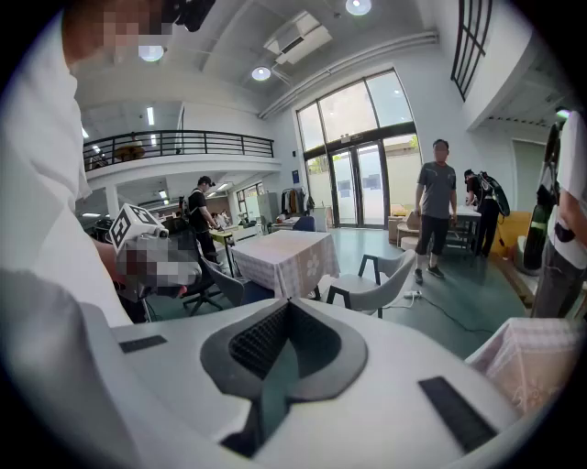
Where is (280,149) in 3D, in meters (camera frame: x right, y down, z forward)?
(-0.475, -3.252, 4.981)

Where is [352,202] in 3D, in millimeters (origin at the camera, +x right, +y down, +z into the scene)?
(1850, -891, 3988)

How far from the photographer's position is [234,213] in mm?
7146

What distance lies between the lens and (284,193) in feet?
15.922

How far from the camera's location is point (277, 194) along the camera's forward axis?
18.682 feet

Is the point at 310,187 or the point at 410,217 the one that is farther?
the point at 310,187

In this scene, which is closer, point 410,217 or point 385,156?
point 410,217

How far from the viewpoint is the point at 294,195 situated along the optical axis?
183.20 inches

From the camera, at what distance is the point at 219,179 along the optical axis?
5049 mm

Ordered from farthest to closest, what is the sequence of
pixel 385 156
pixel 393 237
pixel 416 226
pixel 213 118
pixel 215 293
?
1. pixel 213 118
2. pixel 385 156
3. pixel 393 237
4. pixel 416 226
5. pixel 215 293

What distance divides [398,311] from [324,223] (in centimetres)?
336.6

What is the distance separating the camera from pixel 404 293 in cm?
118.3

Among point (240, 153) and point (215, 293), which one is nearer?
point (215, 293)

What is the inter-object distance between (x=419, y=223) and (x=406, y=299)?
1827 millimetres

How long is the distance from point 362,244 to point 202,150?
16.628 ft

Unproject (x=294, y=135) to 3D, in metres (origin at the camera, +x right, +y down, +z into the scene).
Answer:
(0.095, -3.473, 4.358)

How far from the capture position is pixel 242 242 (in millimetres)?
1598

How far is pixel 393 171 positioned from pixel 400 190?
0.527m

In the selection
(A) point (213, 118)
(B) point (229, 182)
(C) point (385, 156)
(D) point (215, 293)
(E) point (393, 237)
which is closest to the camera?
(D) point (215, 293)

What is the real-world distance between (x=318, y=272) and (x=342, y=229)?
335.1 centimetres

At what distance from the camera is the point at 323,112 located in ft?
12.083

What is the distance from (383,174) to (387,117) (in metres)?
1.554

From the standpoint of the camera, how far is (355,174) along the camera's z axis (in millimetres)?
3675
